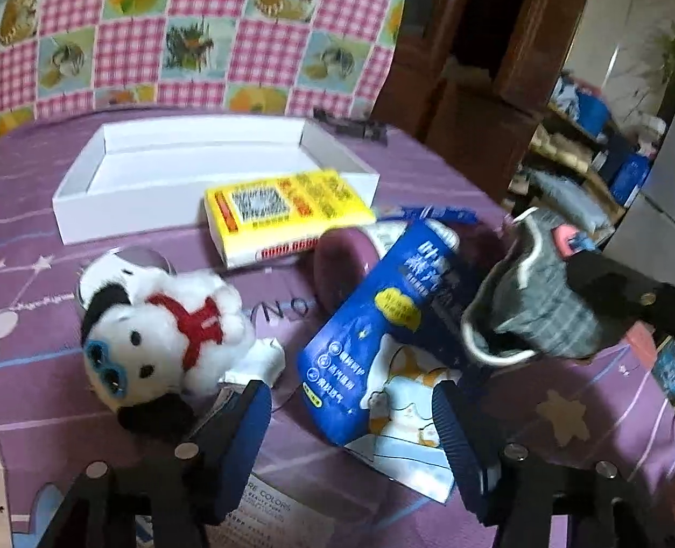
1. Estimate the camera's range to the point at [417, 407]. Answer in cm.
13.6 cm
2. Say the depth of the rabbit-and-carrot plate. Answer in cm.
I don't see the rabbit-and-carrot plate anywhere in the frame.
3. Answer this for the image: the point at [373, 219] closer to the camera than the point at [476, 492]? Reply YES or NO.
NO
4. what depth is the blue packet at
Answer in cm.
13.9 cm
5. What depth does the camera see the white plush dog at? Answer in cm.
11.9 cm
